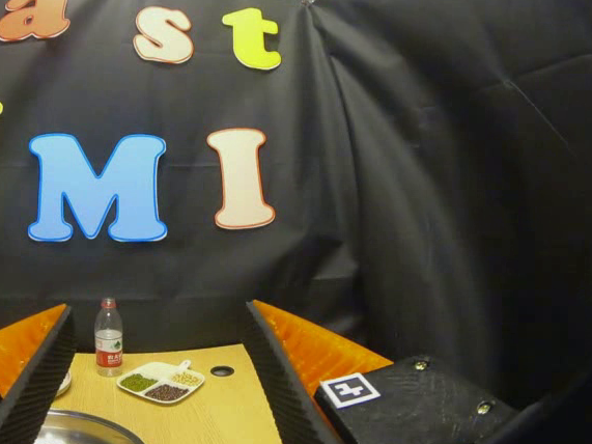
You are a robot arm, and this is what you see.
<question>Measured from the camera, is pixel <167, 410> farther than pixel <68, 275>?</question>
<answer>Nope.</answer>
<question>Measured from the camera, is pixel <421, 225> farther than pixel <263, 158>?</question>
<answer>Nope.</answer>
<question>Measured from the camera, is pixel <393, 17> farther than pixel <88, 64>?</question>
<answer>Yep.</answer>
